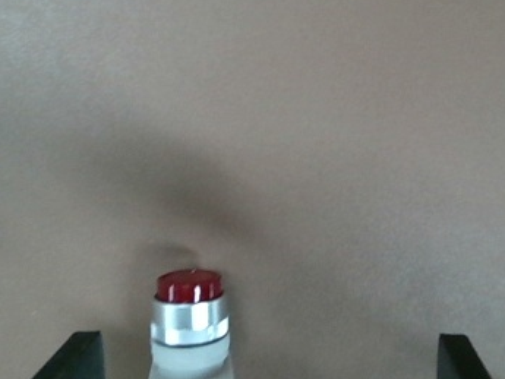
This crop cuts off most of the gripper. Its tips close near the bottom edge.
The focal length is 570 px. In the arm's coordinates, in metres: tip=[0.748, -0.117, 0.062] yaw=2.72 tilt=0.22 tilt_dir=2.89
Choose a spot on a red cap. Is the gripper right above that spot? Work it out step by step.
Red cap: pixel (186, 284)
Spot straight below the gripper: (244, 298)
Error right in the picture ≈ -0.023 m
Error up in the picture ≈ 0.014 m
Picture right, in the arm's axes = (cos(yaw), sin(yaw)) = (cos(2.72), sin(2.72)) = (-0.912, 0.409)
Picture up, in the arm's axes = (-sin(yaw), cos(yaw)) = (-0.409, -0.912)
Move = error right × picture right + error up × picture up = -0.023 × (-0.912, 0.409) + 0.014 × (-0.409, -0.912) = (0.015, -0.022) m
Goal = tip + move = (0.748, -0.117) + (0.015, -0.022) = (0.763, -0.139) m
Distance to move = √(0.015² + (-0.022)²) = 0.027 m
Lined up (within 0.02 m)? 0.027 ≥ 0.02, so no
